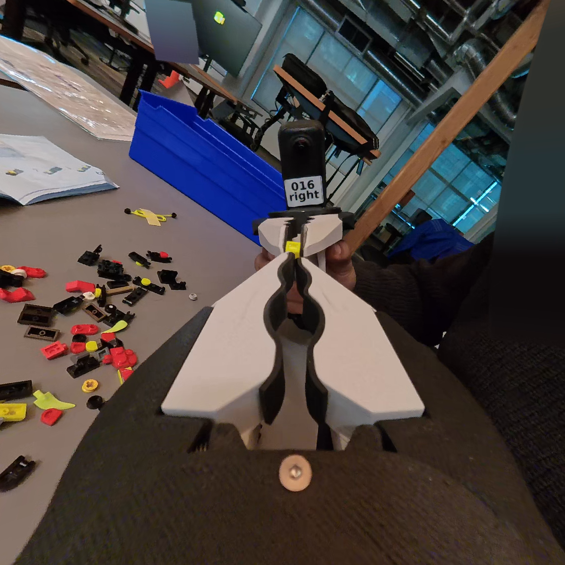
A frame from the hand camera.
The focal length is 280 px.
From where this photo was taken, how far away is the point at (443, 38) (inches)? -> 128.1 inches
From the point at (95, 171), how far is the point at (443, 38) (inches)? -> 181.1 inches
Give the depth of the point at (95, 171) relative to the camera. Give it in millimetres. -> 371 millimetres
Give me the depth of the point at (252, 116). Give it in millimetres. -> 4535 millimetres
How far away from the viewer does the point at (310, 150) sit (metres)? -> 0.268 metres
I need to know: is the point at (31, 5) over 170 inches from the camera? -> No
